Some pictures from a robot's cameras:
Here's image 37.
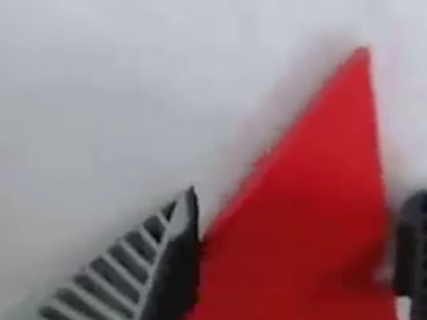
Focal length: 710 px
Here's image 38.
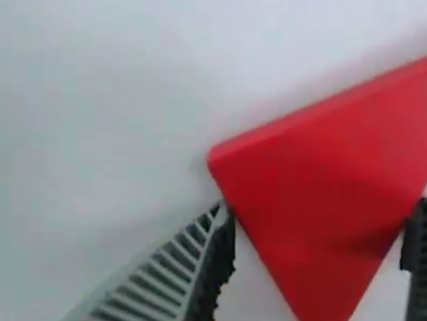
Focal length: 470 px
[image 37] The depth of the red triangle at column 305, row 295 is 13.0 cm.
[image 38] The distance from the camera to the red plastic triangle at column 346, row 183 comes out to 11.0 cm.
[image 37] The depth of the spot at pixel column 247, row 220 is 12.4 cm.
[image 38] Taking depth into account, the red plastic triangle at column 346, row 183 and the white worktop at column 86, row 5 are 7.0 cm apart.
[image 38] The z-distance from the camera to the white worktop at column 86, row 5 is 9.9 cm.
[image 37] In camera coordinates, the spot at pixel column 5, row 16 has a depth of 11.5 cm.
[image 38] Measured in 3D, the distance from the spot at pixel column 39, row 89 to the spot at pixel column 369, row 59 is 7.3 cm.
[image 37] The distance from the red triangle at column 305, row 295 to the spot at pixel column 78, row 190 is 4.5 cm.
